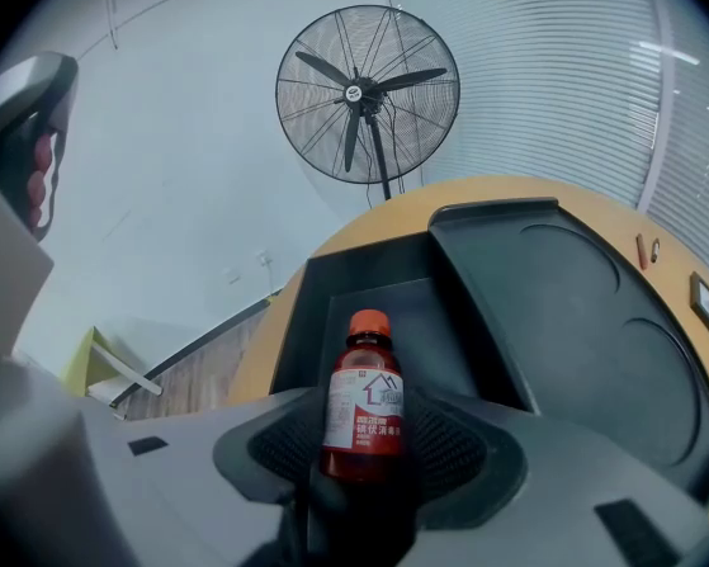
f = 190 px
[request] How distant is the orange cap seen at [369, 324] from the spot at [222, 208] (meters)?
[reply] About 1.175 m.
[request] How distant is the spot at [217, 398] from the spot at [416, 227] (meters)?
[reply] About 1.307 m.
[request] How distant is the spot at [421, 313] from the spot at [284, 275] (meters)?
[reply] About 1.225 m.
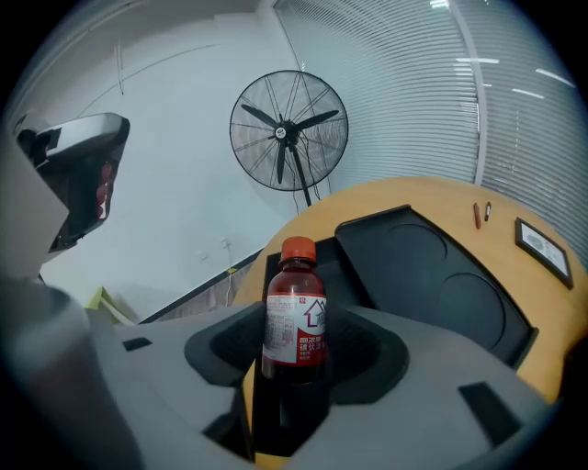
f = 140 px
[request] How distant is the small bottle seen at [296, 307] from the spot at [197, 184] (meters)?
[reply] About 1.189 m.
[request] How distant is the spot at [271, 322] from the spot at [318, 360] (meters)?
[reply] About 0.043 m.
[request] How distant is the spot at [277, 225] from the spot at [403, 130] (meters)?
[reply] About 1.230 m.
